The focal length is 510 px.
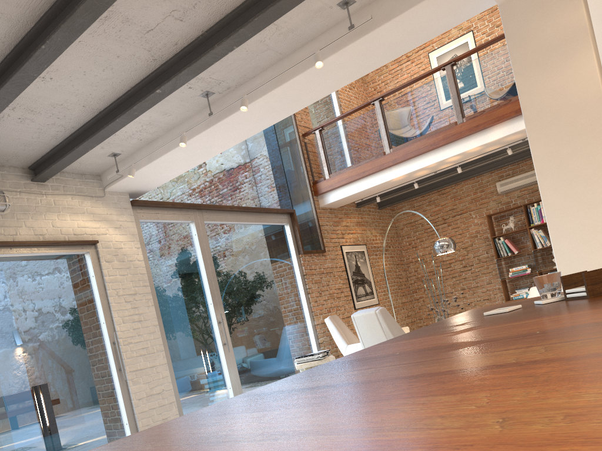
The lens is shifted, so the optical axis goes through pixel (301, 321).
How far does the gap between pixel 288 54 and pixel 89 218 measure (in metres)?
2.72

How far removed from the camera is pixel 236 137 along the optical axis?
15.9ft

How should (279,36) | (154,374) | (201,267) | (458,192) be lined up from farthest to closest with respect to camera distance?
1. (458,192)
2. (201,267)
3. (154,374)
4. (279,36)

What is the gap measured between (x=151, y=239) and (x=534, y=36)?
435cm

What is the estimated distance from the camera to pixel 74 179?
5.27 metres

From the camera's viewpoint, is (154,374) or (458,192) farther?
(458,192)

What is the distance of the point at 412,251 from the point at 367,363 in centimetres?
1023

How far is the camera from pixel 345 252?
9227mm

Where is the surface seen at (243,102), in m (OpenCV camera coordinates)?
(-0.45, -1.70, 3.99)

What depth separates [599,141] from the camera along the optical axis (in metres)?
3.08

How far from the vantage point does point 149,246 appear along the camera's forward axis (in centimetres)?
598

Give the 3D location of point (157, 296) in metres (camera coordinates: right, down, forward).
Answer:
(-1.67, -0.28, 5.94)

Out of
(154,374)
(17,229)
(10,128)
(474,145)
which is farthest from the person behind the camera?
(474,145)

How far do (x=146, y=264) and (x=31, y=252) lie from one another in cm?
127

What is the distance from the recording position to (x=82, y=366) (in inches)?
200

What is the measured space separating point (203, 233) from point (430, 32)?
377 cm

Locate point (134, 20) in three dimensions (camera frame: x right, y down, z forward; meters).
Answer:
(-1.01, -1.82, 3.11)

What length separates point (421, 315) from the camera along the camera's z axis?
1112cm

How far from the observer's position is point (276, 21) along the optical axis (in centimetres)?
345

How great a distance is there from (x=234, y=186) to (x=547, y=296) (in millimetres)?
6956

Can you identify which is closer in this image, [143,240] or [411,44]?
[411,44]

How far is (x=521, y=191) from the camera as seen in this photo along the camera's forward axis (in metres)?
9.61
